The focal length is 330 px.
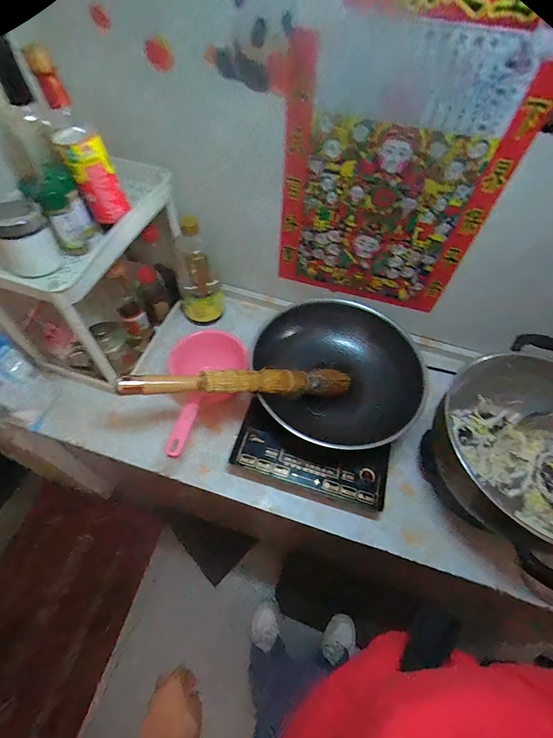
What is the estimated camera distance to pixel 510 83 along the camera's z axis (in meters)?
0.345

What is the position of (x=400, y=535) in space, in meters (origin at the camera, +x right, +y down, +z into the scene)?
(0.215, 0.289, 0.573)

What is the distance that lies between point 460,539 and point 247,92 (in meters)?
0.800

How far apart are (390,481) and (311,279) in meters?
0.449

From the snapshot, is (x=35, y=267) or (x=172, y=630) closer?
(x=35, y=267)

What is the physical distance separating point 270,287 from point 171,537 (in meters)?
0.929

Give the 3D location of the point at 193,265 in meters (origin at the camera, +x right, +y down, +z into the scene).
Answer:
(-0.166, -0.208, 0.666)

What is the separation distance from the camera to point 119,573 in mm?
1106

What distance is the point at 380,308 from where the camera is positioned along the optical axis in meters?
0.762

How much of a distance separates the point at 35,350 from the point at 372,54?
72.5 centimetres

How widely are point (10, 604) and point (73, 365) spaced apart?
2.768 feet

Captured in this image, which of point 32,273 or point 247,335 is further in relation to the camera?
point 247,335

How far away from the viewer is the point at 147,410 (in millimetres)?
668

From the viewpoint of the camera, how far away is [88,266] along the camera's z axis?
0.528 meters

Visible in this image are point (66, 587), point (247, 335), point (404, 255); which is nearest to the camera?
point (404, 255)

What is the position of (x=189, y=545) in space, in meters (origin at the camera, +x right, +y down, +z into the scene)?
(-0.303, 0.612, 1.147)

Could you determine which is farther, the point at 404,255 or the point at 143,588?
the point at 143,588

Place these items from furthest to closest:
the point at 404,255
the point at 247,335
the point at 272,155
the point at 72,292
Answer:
1. the point at 247,335
2. the point at 404,255
3. the point at 272,155
4. the point at 72,292

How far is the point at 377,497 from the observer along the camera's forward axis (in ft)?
1.841

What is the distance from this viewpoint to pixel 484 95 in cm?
38.1

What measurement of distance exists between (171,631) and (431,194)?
139.2 cm

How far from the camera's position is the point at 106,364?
60.0 centimetres

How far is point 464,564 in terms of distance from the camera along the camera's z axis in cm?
55.3
